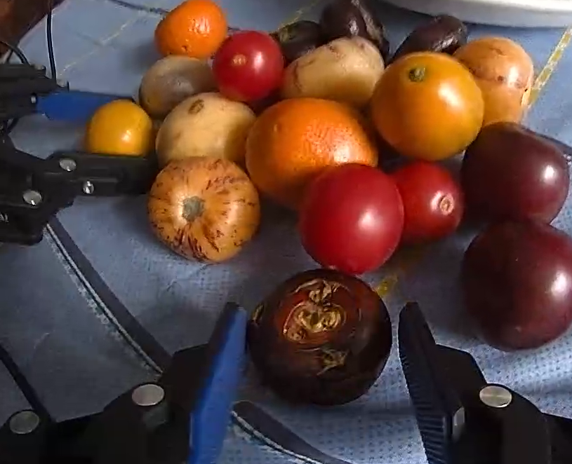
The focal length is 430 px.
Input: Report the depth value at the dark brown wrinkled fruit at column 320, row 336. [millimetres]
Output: 113 mm
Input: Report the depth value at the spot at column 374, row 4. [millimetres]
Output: 242 mm
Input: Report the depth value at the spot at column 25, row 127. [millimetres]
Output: 274 mm
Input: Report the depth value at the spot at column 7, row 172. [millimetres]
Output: 140 mm
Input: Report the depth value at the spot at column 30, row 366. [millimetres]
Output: 140 mm
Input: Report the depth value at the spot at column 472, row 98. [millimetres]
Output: 123 mm
